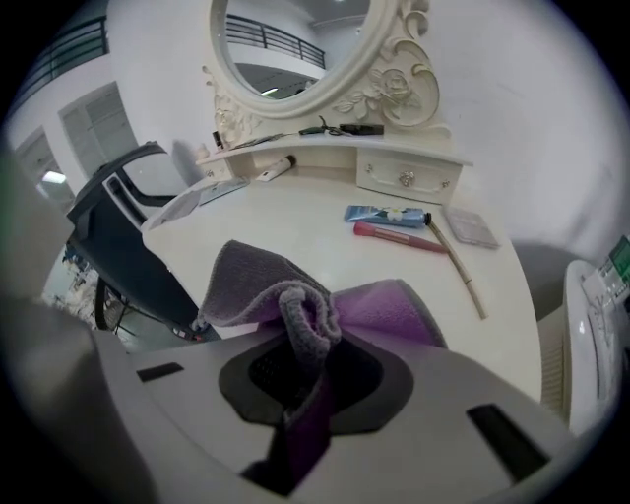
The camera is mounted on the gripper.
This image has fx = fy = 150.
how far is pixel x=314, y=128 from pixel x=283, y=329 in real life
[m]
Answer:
0.394 meters
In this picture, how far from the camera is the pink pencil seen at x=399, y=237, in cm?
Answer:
16.2 centimeters
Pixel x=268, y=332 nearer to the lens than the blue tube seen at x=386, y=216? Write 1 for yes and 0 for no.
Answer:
1
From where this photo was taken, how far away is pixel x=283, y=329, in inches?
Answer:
3.4 inches
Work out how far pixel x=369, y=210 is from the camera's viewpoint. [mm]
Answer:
197 millimeters
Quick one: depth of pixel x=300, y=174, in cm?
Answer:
36.0 centimeters
